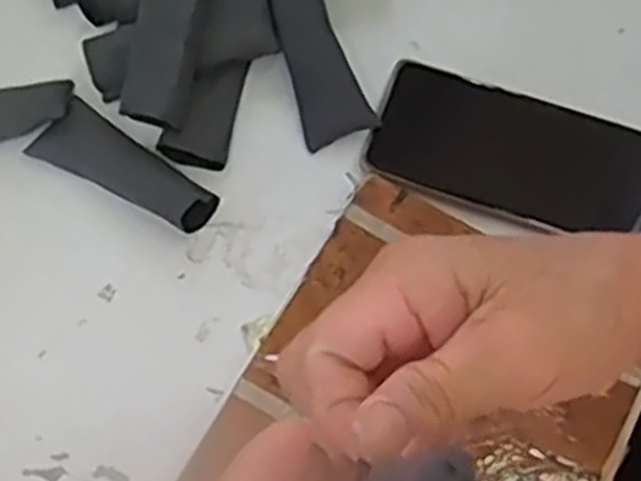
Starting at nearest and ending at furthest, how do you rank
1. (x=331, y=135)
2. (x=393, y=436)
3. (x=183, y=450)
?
(x=393, y=436)
(x=183, y=450)
(x=331, y=135)

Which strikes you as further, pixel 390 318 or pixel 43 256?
pixel 43 256

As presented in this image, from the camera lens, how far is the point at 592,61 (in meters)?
0.535

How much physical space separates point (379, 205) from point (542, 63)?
14.0 cm

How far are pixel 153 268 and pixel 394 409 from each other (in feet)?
0.898

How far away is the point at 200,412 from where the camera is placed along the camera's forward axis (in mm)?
464

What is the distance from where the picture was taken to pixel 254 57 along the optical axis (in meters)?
0.513

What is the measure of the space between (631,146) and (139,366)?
0.971 ft

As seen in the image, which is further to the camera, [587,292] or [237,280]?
[237,280]

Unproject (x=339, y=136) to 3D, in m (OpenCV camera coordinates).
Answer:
(0.011, -0.058, 0.505)

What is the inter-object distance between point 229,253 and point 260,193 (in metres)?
0.038

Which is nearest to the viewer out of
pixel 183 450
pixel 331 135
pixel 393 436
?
pixel 393 436

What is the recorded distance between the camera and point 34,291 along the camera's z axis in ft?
1.598

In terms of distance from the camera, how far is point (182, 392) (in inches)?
18.51

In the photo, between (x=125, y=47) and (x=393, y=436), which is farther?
(x=125, y=47)

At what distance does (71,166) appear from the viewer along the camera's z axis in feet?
1.643

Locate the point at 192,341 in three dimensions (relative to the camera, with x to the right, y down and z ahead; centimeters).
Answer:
(-6.7, 5.3, 47.8)

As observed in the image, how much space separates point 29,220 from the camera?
1.637ft

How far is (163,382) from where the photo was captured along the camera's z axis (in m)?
0.472

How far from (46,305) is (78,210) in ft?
0.176

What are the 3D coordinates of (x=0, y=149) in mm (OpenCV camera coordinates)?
(-177, -51, 509)

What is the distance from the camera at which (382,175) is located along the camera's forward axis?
0.494 m

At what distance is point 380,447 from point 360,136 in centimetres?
29.2
